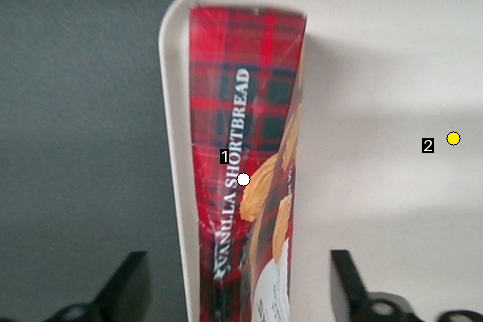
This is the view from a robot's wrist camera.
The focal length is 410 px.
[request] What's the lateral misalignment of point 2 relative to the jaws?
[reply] 12.2cm to the right
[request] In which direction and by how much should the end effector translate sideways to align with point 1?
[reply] 0.4cm to the right
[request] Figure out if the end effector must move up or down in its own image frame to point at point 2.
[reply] up
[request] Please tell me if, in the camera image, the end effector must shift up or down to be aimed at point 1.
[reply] up
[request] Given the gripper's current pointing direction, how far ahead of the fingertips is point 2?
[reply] 8.2cm
